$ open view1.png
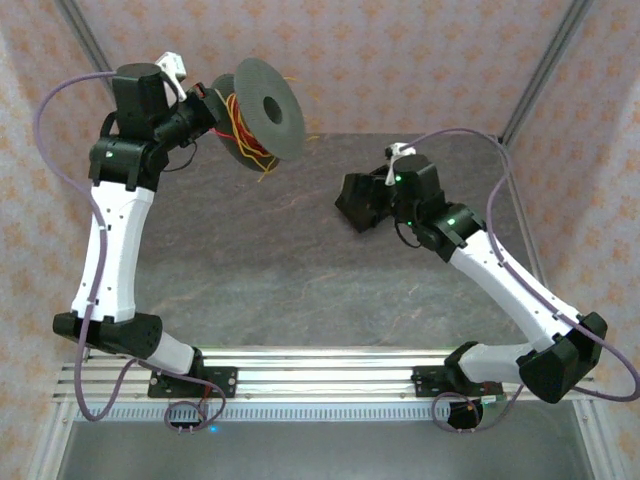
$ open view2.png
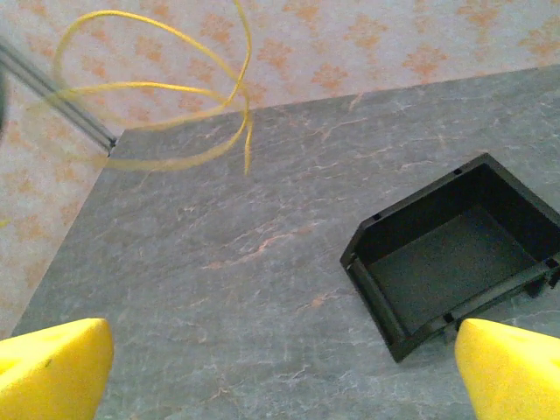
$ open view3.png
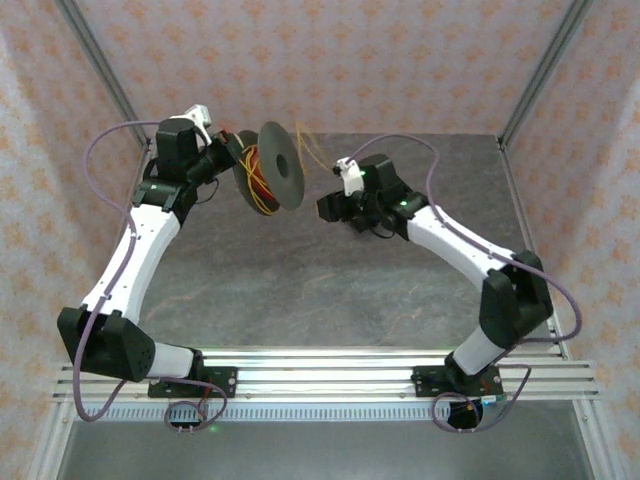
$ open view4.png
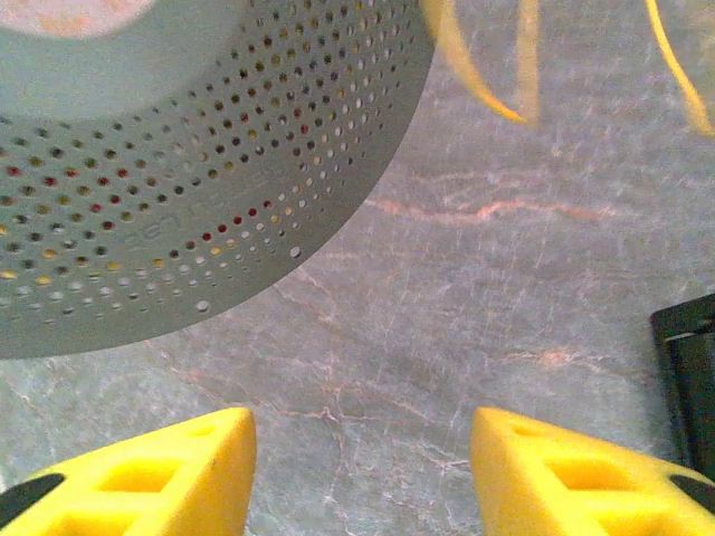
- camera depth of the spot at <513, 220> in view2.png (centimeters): 34
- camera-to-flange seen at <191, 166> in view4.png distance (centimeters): 10
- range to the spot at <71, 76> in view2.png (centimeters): 68
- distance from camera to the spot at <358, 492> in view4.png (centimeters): 27
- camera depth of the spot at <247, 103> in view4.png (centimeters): 10
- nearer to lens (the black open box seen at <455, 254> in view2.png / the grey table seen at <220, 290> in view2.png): black open box
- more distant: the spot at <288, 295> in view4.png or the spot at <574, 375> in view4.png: spot at <288, 295> in view4.png
